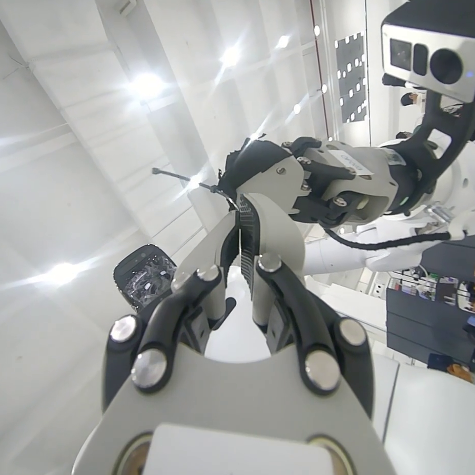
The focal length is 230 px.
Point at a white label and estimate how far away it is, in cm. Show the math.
Location: (186, 460)
Endpoints: (147, 459), (330, 459)
Size in pixels = 330 - 147 = 183 px
True size ≈ 3.9 cm
Depth = focal length * true size / size in pixels = 230 * 3.9 / 183 = 4.9 cm
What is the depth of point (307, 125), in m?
5.685
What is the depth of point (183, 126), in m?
3.164
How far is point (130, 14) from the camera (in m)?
2.621
